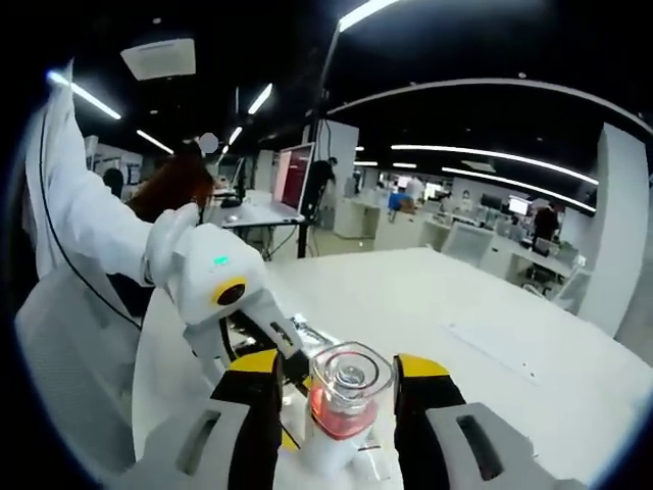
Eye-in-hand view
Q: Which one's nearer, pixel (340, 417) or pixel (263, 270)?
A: It looks like pixel (340, 417) is nearer.
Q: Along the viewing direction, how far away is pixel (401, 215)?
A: 280 cm from the camera.
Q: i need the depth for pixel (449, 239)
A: Roughly 156 cm from the viewpoint.
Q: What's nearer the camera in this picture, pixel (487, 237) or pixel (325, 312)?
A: It's pixel (325, 312).
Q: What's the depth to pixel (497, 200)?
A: The camera is 367 cm from pixel (497, 200).
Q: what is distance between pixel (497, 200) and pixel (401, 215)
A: Around 282 cm, point to point.
